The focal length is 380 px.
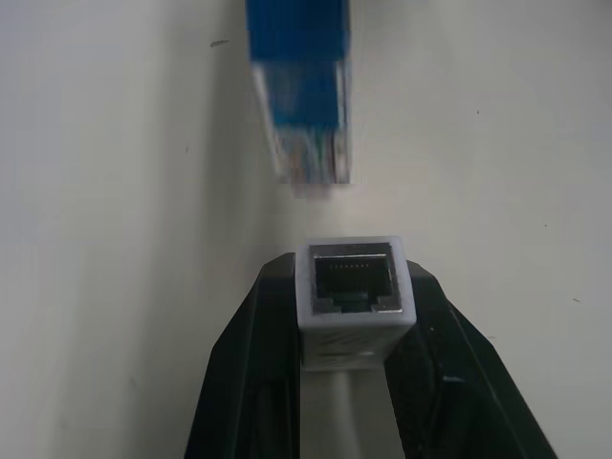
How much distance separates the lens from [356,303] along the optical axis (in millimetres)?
68

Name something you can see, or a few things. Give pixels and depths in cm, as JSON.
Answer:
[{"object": "white coupler", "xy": [353, 311], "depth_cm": 6.8}]

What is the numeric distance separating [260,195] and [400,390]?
6.9cm

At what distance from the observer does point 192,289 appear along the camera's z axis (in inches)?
4.21

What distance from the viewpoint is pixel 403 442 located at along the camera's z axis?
7.6 cm

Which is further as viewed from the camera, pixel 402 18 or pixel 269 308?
pixel 402 18

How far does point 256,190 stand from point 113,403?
70mm

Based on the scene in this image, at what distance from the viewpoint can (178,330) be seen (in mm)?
102

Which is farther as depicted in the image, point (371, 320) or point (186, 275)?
point (186, 275)

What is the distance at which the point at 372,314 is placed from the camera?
0.220 ft

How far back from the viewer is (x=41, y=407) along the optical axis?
95mm

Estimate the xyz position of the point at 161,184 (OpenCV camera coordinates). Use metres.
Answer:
(-0.046, -0.015, 0.120)

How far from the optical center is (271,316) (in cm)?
6.9

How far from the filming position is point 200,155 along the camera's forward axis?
0.124 metres

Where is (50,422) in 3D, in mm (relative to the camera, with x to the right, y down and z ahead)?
(-65, 49, 94)

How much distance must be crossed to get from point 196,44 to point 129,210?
72mm

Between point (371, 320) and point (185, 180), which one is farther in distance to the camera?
point (185, 180)
